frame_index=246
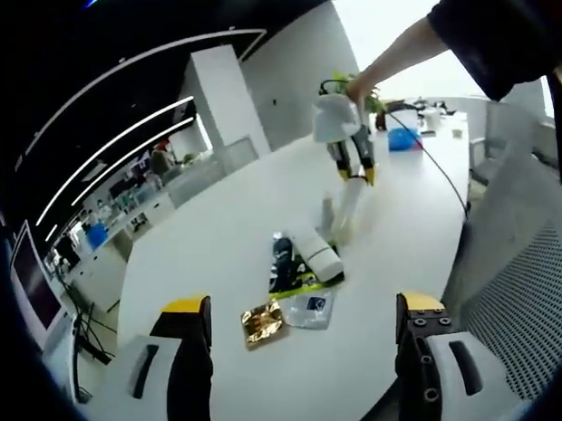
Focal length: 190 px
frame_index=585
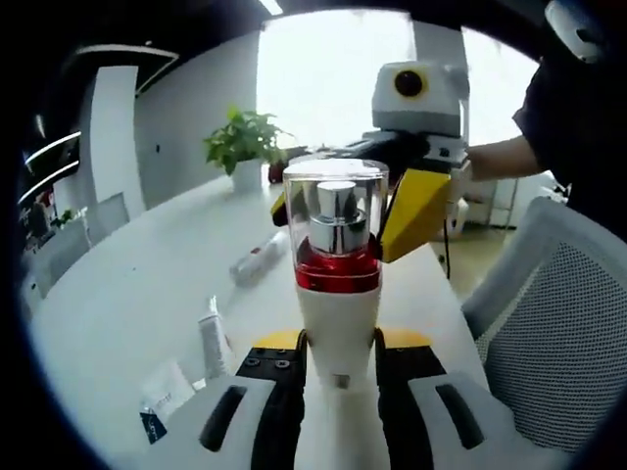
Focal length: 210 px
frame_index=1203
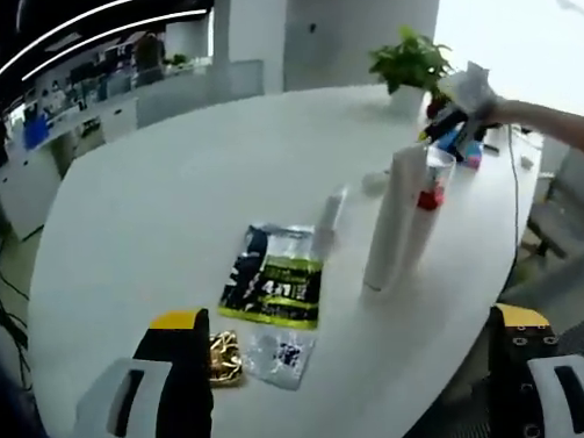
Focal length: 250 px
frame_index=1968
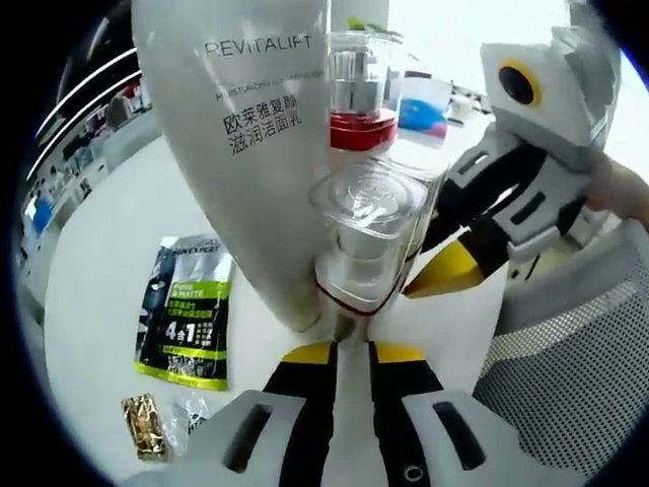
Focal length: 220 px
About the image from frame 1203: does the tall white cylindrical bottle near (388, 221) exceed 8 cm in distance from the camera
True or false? True
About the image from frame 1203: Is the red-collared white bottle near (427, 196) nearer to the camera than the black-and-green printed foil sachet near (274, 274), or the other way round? The red-collared white bottle
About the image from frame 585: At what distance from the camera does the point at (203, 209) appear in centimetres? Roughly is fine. Approximately 61 cm
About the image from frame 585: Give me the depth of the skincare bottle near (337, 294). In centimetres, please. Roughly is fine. Approximately 8 cm
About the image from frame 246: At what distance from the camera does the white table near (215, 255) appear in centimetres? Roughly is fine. Approximately 43 cm
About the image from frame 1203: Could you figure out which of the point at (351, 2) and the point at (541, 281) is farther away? The point at (351, 2)
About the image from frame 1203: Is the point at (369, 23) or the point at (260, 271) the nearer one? The point at (260, 271)
